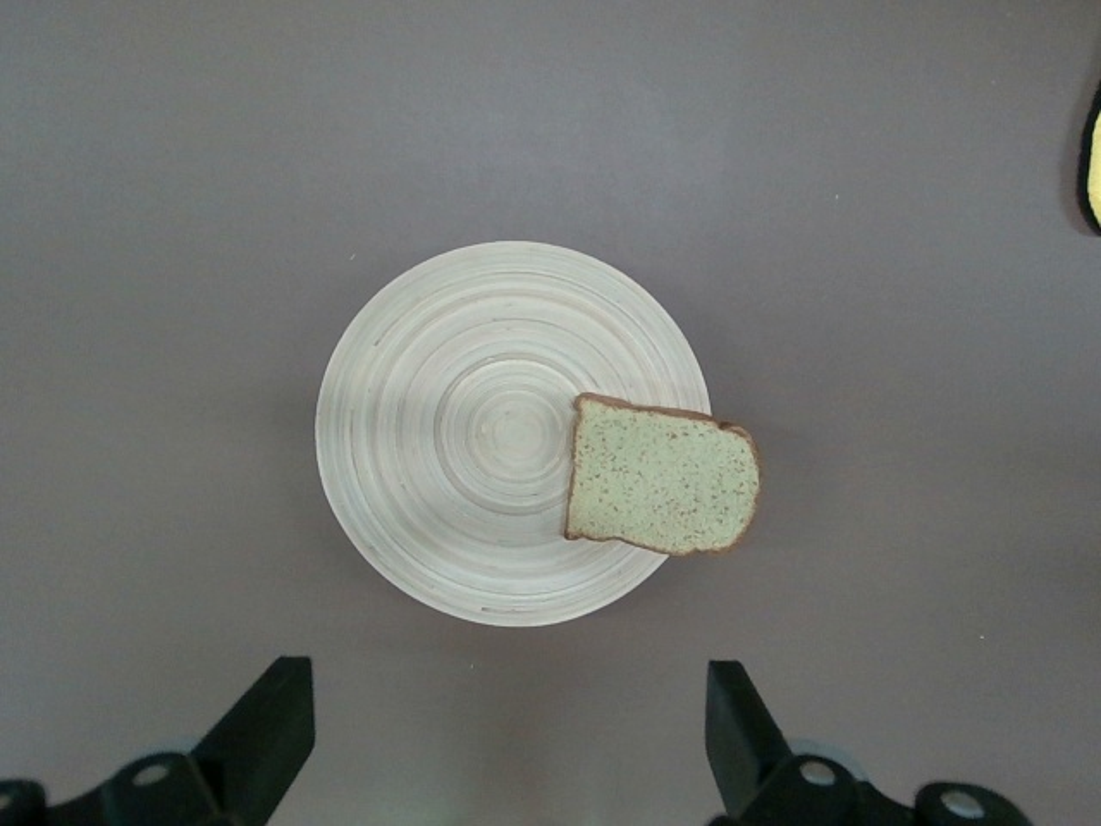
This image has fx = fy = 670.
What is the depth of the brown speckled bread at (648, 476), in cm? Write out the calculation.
Physical size ~ 13.8 cm
Edges: (574, 465), (757, 494)
Size in the image = sqrt((757 - 574)**2 + (494 - 465)**2) = 185 px
Depth = focal length * physical size / size in the image = 670 * 13.8 / 185 = 50.0 cm
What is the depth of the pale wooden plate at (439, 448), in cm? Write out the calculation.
Physical size ~ 29.9 cm
Edges: (448, 613), (561, 248)
Size in the image = sqrt((561 - 448)**2 + (613 - 248)**2) = 382 px
Depth = focal length * physical size / size in the image = 670 * 29.9 / 382 = 52.4 cm
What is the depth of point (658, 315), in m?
0.484
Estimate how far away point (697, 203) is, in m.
0.503
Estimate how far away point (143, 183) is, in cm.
48.5
